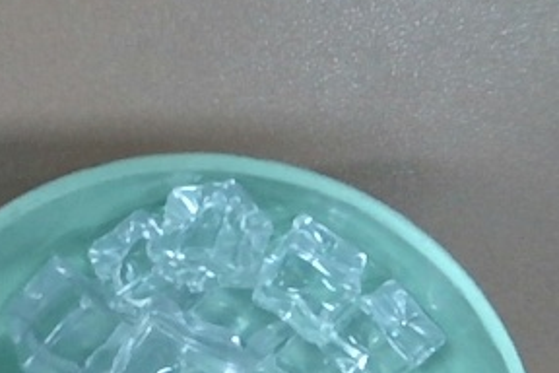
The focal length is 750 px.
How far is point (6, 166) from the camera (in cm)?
18.7
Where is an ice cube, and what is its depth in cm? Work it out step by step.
Pixel: (210, 243)
Opposite edges: (163, 216), (263, 256)
Apparent span = sqrt((263 - 163)^2 + (256 - 216)^2) = 108 px
Actual span ≈ 2.2 cm
Distance = focal length * actual span / apparent span = 750 * 2.2 / 108 = 15.3 cm
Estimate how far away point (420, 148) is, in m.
0.18
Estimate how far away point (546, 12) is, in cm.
17.8
